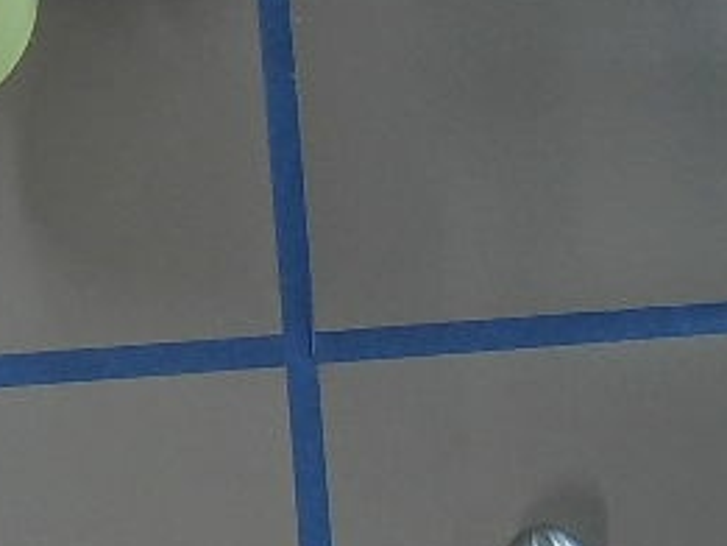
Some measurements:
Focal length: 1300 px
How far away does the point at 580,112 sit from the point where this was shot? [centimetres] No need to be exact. Approx. 41 centimeters
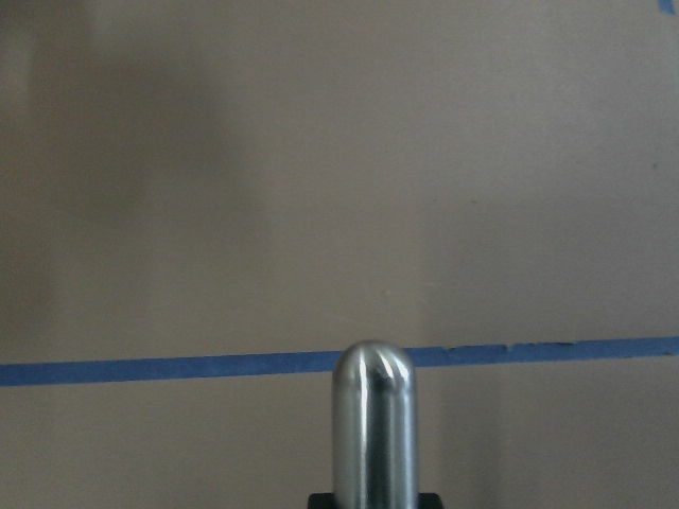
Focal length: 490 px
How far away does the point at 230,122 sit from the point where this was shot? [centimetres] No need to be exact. Approx. 26 centimeters
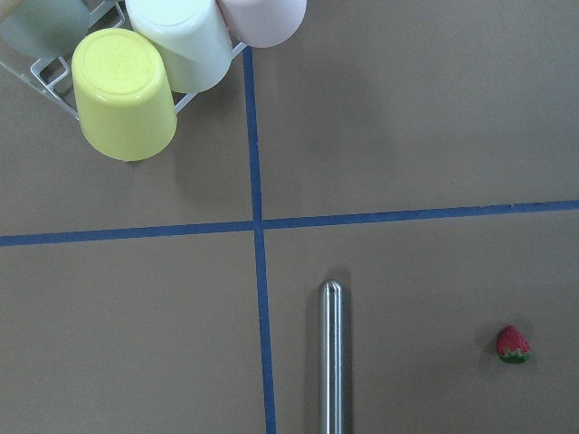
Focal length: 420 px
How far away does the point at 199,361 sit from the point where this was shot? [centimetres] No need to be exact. Approx. 41 centimeters
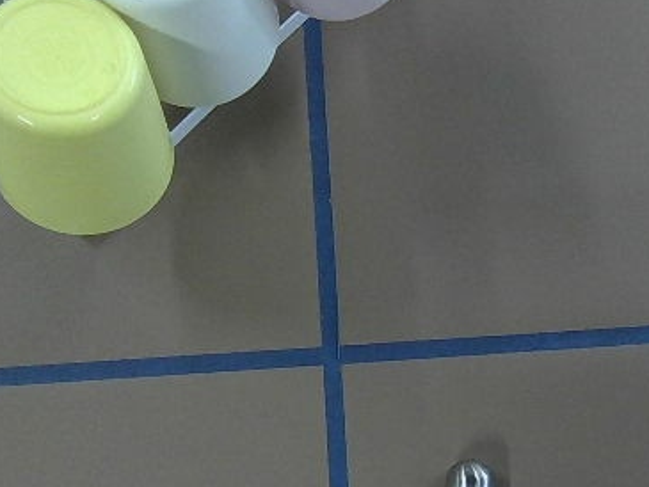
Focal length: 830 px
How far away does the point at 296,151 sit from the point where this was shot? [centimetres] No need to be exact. Approx. 46 centimeters
